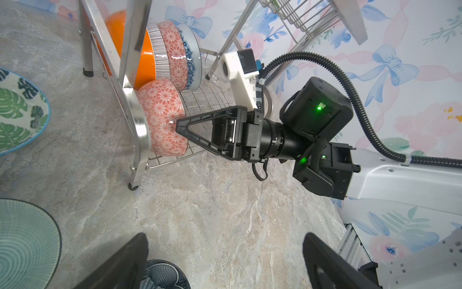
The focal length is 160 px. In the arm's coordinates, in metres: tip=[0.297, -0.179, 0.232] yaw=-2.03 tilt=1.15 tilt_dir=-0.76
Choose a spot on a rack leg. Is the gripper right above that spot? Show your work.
Rack leg: pixel (84, 22)
Where the gripper would land: (146, 257)
Error right in the image ≈ -0.177 m
Error up in the image ≈ 0.270 m
Image right, in the arm's axes = (cos(yaw), sin(yaw)) = (cos(-2.03), sin(-2.03)) = (-0.443, -0.896)
Image up, in the arm's axes = (-sin(yaw), cos(yaw)) = (0.896, -0.443)
Move = error right × image right + error up × image up = -0.177 × (-0.443, -0.896) + 0.270 × (0.896, -0.443) = (0.320, 0.039) m
New position = tip + move = (0.297, -0.179) + (0.320, 0.039) = (0.617, -0.140) m
Length of the move = √(0.320² + 0.039²) = 0.322 m
Lined up (within 0.02 m)? 0.322 ≥ 0.02, so no
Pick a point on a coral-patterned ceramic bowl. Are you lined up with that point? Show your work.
Coral-patterned ceramic bowl: pixel (159, 98)
Where the gripper would land: (146, 257)
Error right in the image ≈ -0.053 m (measured in the arm's xy plane; from this camera angle, the point appears right of the landing spot)
Error up in the image ≈ 0.157 m
Image right, in the arm's axes = (cos(yaw), sin(yaw)) = (cos(-2.03), sin(-2.03)) = (-0.443, -0.896)
Image up, in the arm's axes = (-sin(yaw), cos(yaw)) = (0.896, -0.443)
Move = error right × image right + error up × image up = -0.053 × (-0.443, -0.896) + 0.157 × (0.896, -0.443) = (0.164, -0.022) m
New position = tip + move = (0.297, -0.179) + (0.164, -0.022) = (0.461, -0.201) m
Length of the move = √(0.164² + (-0.022)²) = 0.165 m
Lined up (within 0.02 m)? 0.165 ≥ 0.02, so no
